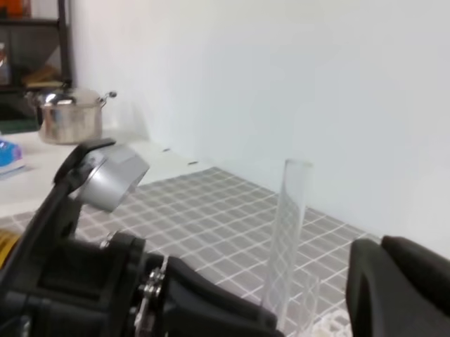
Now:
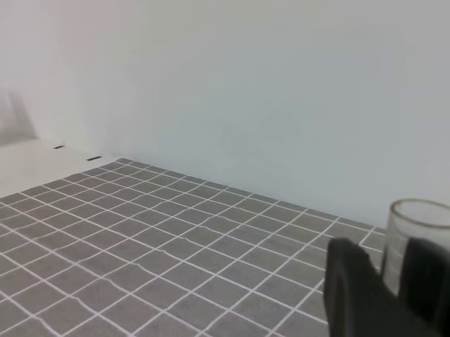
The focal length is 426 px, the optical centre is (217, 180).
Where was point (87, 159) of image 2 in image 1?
[188, 163]
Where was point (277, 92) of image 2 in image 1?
[334, 141]
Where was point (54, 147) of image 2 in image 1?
[163, 150]
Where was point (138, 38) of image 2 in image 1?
[242, 85]
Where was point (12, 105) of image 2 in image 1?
[133, 112]
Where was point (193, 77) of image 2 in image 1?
[276, 119]
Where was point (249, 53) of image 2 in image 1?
[319, 112]
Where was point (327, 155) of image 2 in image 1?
[363, 189]
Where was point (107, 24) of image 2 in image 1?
[220, 71]
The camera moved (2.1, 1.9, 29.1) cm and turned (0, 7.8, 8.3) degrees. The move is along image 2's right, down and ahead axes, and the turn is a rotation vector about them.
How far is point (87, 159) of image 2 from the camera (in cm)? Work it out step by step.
In image 1: (188, 163)
Lens distortion: small
Corrected for the turn = (188, 163) rotated by (0, -7.8, -8.3) degrees = (127, 171)
Shift in x = 127 − 87 = 40 px
Pixels from centre = 127 − 217 = -90 px
Depth = (focal length × move right − pixels from centre × move ahead) / shift = (426 × 2.1 − (-90) × 29.1) / 40 = (894.6 − (-2619)) / 40 = 3513.6 / 40 = 87.8 cm
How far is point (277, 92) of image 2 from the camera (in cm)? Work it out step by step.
In image 1: (334, 141)
Lens distortion: small
Corrected for the turn = (334, 141) rotated by (0, -7.8, -8.3) degrees = (267, 130)
Shift in y = 130 − 92 = 38 px
Pixels from centre = 130 − 180 = -50 px
Depth = (focal length × move down − pixels from centre × move ahead) / shift = (426 × 1.9 − (-50) × 29.1) / 38 = (809.4 − (-1455)) / 38 = 2264.4 / 38 = 59.6 cm
